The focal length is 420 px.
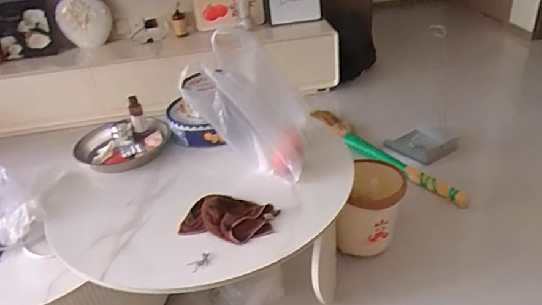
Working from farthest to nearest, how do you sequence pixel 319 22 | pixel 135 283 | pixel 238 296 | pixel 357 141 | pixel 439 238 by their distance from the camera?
pixel 319 22 > pixel 357 141 > pixel 439 238 > pixel 238 296 > pixel 135 283

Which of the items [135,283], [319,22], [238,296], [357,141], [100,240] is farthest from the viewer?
[319,22]

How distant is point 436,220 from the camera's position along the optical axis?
156.6cm

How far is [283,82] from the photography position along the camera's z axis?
3.643 ft

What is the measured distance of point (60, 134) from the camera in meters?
2.24

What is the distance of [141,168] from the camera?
1.17m

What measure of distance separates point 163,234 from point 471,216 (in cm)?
118.8

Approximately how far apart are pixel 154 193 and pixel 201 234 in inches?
9.45

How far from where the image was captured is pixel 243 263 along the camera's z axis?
84.1cm

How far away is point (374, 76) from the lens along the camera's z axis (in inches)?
101.72

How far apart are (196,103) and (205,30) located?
58.64 inches

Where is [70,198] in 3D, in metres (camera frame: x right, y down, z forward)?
(-0.545, 0.126, 1.151)

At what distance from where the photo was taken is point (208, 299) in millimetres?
1182

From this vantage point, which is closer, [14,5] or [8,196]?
[8,196]

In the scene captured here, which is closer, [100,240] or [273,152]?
[100,240]

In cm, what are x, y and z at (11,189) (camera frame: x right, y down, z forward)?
(-64.4, 9.2, 105.1)

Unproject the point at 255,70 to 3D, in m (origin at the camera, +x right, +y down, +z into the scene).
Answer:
(-0.039, -0.205, 1.061)

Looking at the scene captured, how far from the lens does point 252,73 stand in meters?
1.06

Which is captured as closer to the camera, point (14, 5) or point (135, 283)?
point (135, 283)

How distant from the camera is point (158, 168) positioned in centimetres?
116.0

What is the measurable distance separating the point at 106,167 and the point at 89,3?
132.4cm

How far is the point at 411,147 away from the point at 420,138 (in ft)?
0.18

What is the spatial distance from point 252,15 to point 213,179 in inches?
64.02
